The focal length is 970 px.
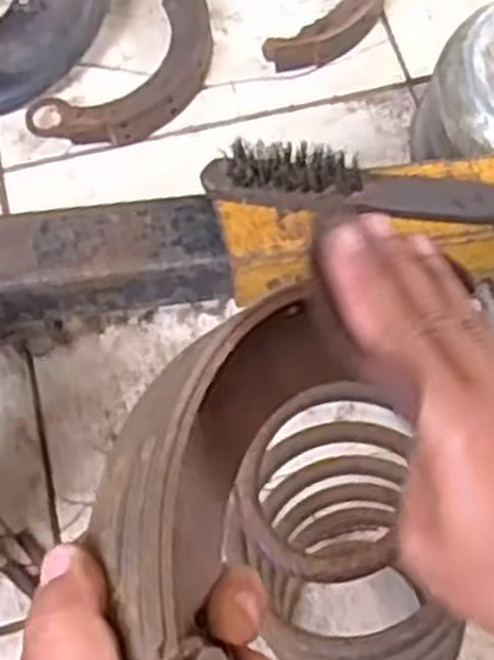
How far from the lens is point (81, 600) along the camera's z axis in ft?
0.937

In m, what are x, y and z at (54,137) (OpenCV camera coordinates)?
(-0.181, -0.182, 0.925)

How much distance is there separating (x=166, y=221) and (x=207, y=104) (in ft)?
0.916

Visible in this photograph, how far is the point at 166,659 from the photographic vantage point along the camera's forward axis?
0.276 m

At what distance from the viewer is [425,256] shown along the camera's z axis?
36.5 centimetres

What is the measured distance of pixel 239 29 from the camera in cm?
97.4

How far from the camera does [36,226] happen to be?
70.8 cm

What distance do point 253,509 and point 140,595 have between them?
20.4cm

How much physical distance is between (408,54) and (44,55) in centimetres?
35.5

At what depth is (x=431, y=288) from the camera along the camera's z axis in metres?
0.351

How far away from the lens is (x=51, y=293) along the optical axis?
697 millimetres

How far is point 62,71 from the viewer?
92.2 centimetres

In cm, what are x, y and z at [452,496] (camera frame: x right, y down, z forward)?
(6.6, 5.3, 30.9)

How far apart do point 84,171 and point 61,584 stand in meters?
0.673

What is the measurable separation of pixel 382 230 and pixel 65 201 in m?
0.606

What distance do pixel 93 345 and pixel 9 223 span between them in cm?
16.4

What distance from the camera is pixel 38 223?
71.0 cm

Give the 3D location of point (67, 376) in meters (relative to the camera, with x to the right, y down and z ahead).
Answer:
(-0.148, 0.037, 0.835)
